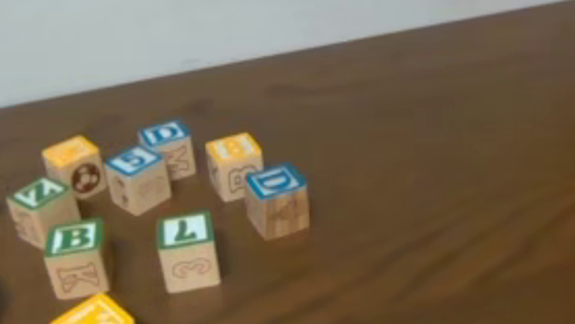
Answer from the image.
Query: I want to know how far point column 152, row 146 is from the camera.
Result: ~45.1 centimeters.
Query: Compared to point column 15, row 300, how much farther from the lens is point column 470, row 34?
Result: ~28.8 centimeters.
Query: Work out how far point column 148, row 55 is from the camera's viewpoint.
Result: ~61.0 centimeters.
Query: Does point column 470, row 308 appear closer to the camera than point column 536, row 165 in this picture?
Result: Yes.
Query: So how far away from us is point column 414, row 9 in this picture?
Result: ~67.5 centimeters.
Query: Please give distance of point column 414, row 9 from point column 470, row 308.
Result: ~40.4 centimeters.
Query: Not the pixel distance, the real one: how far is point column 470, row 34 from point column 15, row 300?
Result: ~48.2 centimeters.
